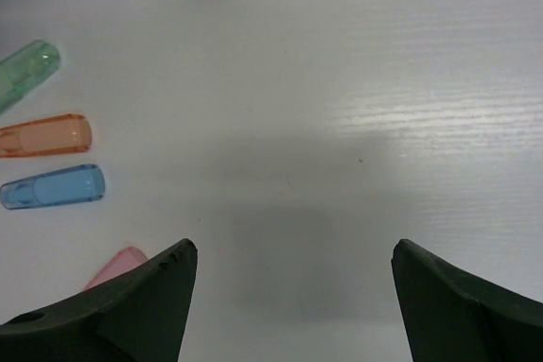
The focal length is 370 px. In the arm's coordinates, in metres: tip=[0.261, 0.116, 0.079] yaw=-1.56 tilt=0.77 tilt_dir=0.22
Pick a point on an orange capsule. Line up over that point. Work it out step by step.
Orange capsule: pixel (63, 134)
Where the gripper would land: (324, 212)
Offset right in the image ≈ -0.178 m
Offset up in the image ≈ 0.053 m
Image right, in the arm's axes = (cos(yaw), sin(yaw)) = (cos(-1.56), sin(-1.56)) = (0.011, -1.000)
Image up, in the arm's axes = (-sin(yaw), cos(yaw)) = (1.000, 0.011)
Move = offset right × image right + offset up × image up = -0.178 × (0.011, -1.000) + 0.053 × (1.000, 0.011) = (0.051, 0.179) m
Target = tip + move = (0.261, 0.116) + (0.051, 0.179) = (0.312, 0.295) m
Distance to move = √(0.051² + 0.179²) = 0.186 m
Lined up already (within 0.02 m)? 0.186 ≥ 0.02, so no
